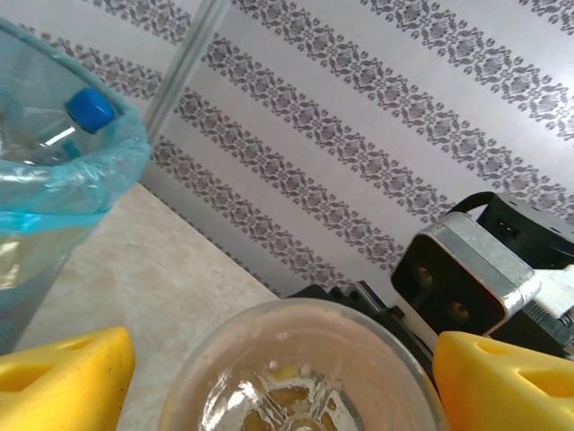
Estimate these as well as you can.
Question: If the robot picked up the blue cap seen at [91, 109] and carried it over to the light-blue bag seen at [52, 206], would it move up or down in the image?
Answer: down

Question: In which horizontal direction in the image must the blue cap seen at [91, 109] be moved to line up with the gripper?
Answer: right

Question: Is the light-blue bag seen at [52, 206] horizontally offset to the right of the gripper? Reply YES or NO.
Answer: NO

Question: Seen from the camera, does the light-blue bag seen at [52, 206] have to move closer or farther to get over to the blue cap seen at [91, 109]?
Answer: farther

